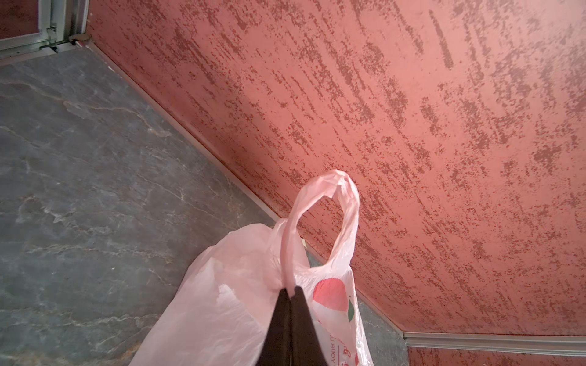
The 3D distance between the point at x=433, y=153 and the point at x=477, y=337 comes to 0.710m.
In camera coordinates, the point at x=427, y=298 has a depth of 0.578m.
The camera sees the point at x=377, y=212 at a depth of 0.417m.
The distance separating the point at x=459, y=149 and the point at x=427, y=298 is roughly 0.472m.
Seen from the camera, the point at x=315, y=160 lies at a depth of 0.375m.
